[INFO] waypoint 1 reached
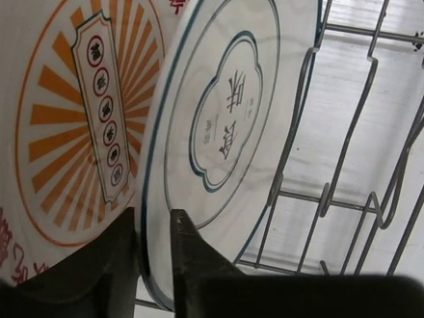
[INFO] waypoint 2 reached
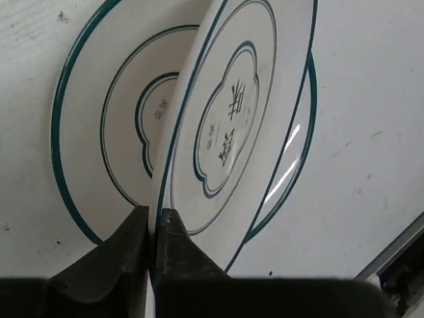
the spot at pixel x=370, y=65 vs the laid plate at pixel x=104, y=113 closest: the laid plate at pixel x=104, y=113
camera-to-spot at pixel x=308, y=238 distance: 33.9 centimeters
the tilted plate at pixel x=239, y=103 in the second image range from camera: 18.5 centimeters
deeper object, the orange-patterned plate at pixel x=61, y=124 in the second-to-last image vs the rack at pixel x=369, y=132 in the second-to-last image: the rack
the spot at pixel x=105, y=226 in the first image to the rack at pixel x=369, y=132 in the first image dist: 19.0 centimeters
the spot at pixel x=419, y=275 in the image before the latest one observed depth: 30.5 centimeters
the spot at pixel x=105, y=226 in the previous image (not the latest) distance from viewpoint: 19.5 centimeters
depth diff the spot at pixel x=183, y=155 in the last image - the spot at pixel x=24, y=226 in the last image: -4.0 centimeters
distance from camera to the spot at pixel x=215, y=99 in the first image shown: 16.3 centimeters
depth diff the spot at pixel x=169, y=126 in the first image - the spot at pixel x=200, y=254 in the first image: 3.4 centimeters
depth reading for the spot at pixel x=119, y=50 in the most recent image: 19.7 centimeters
